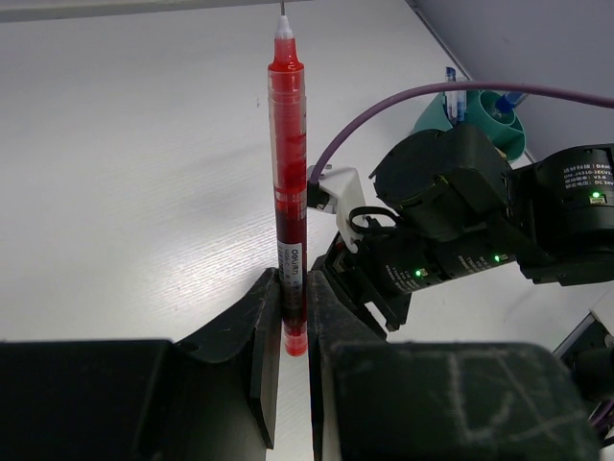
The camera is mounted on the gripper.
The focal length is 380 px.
From the camera's point of view, how much farther is the spot at pixel (210, 37) than the spot at pixel (497, 192)? Reply in plain English. About 32.4cm.
Estimate how far from the lens the spot at pixel (303, 277) is. Reply in plain English. It's about 13.3cm away.
What is the Euclidean distance between the spot at pixel (303, 425) and the spot at pixel (255, 25)? Reply in plain English. I'd say 57.3cm.
Camera distance of the spot at pixel (530, 311)? Reply in plain English. The spot at pixel (530, 311) sits about 54.1cm away.
Checking: how far is the spot at pixel (255, 25) from my camera right now? Reply in plain English. It's 59.2cm away.
Compute the depth of the spot at pixel (303, 425) in camera coordinates. Reply in plain English. I'd estimate 37.3cm.
